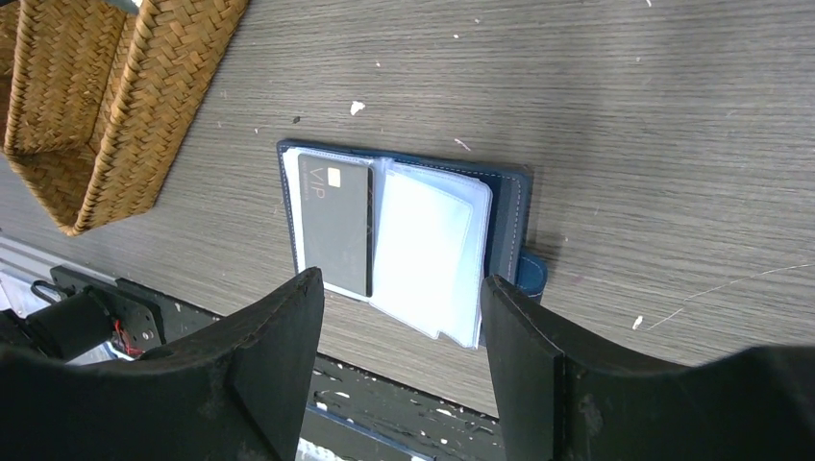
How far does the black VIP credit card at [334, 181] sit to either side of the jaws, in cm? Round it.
left: 4
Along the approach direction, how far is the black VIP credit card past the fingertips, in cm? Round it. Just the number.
10
